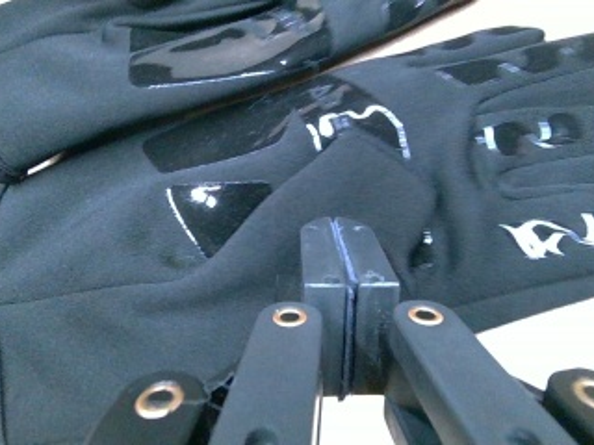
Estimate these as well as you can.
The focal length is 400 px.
When you look at this photo, can you tell me which of the two, point <234, 102> or point <90, 355>, is positioned farther away from the camera that took it? Answer in a sentence.
Answer: I think point <234, 102>.
For this image, determine the depth of point <184, 206>. Tell me briefly.
Answer: Somewhere near 115 millimetres.
If I'm looking through this camera, how far away is point <91, 353>? Tell me briefly.
Answer: Maybe 96 millimetres.
how far away is point <193, 293> from the camera in this shot
Answer in a sentence.
Answer: It's roughly 104 millimetres from the lens.
